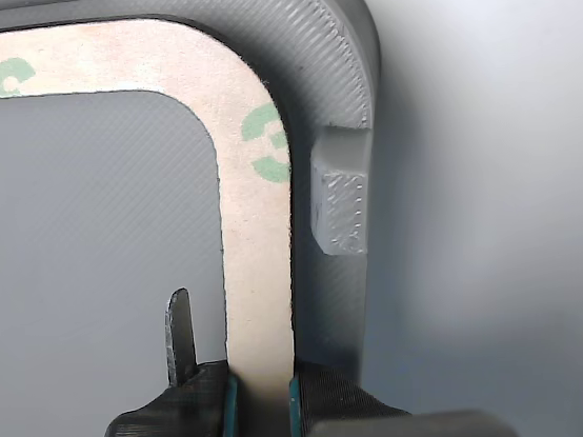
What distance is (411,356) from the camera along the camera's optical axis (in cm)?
19.1

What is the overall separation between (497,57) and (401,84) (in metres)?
0.024

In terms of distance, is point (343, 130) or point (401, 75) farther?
point (401, 75)

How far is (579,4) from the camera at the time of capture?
14.8 centimetres

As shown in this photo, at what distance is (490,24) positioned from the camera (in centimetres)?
15.4

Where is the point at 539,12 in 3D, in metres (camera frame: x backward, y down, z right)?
(-0.151, -0.048, 0.056)

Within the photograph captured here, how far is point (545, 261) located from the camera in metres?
0.175

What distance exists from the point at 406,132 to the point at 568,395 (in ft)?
0.301

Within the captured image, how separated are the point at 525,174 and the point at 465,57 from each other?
0.032 m

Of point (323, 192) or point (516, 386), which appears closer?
point (323, 192)

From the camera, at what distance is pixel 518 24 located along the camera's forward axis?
15.3cm

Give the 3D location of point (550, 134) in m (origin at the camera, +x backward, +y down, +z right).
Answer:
(-0.162, -0.020, 0.061)

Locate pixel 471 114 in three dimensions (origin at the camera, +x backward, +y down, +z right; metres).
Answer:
(-0.163, -0.024, 0.042)

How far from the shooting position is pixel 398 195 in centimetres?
17.4

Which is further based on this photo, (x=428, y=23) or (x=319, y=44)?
(x=428, y=23)

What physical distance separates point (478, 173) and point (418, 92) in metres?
0.024

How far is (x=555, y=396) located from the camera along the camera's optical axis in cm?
19.1

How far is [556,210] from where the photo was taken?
0.555 feet

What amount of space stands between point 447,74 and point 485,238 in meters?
0.042

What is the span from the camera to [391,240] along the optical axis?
179 mm

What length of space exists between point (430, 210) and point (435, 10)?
0.161 ft
